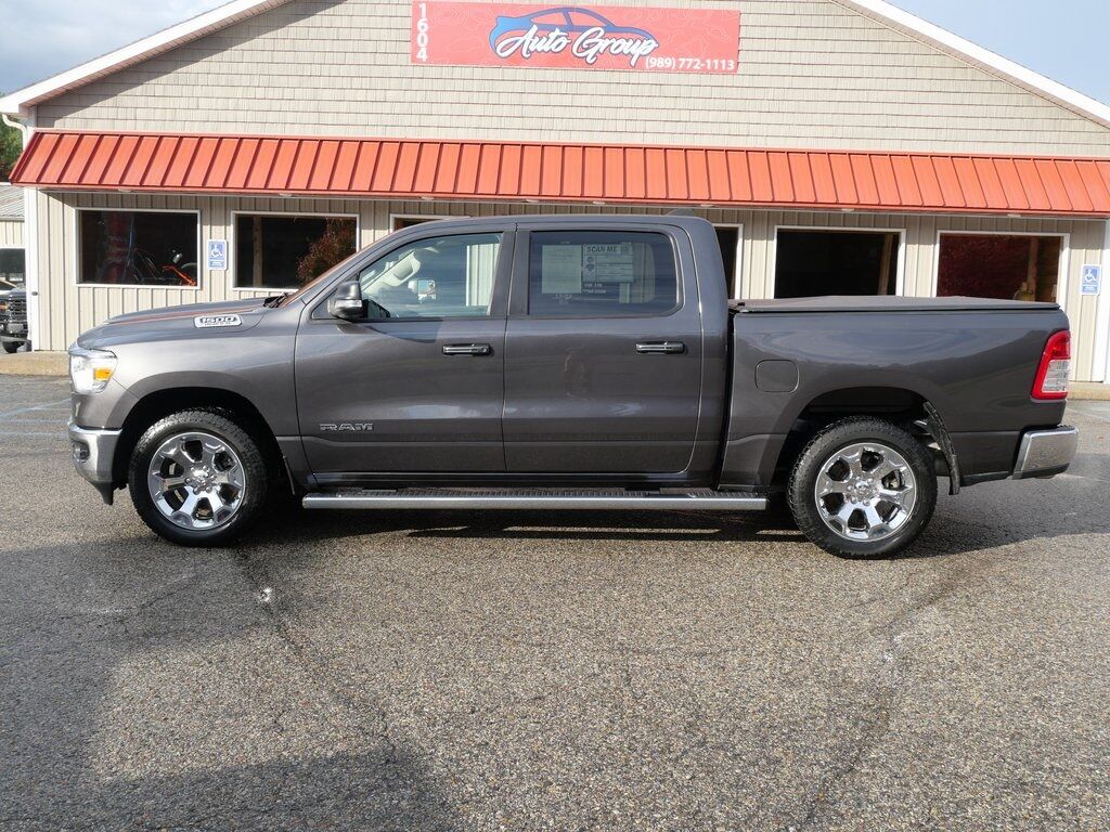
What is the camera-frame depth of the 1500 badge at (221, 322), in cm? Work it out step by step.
Opposite edges: (193, 322), (242, 319)
Real span across the line of sight: about 27.2 cm
Span in pixels = sqrt((242 - 193)^2 + (322 - 319)^2) = 49 px
Focal length: about 1090 px
Depth = focal length * real span / span in pixels = 1090 * 27.2 / 49 = 605.1 cm
